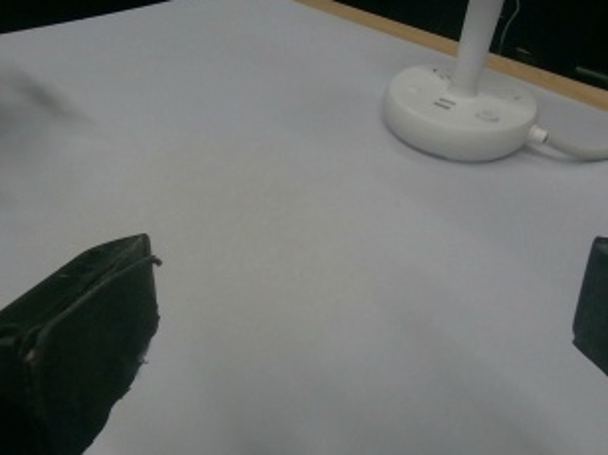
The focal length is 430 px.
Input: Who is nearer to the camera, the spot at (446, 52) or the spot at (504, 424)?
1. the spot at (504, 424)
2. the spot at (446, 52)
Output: 1.
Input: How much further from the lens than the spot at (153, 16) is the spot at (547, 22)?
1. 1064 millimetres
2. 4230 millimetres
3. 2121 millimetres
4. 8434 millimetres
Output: 1.
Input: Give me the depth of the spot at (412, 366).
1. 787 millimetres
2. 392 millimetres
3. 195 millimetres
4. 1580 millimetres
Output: 3.
